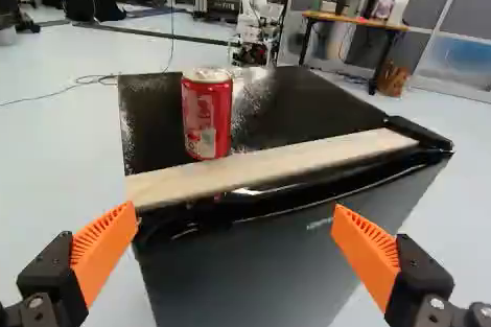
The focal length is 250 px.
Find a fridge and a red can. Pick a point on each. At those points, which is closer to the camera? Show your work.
Fridge: at (248, 279), depth ≈ 35.0 cm
Red can: at (207, 115), depth ≈ 27.5 cm
Compare the depths: 27.5 < 35.0
Closer: red can
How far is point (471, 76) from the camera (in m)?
2.94
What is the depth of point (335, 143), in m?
0.37
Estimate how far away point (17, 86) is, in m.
2.18
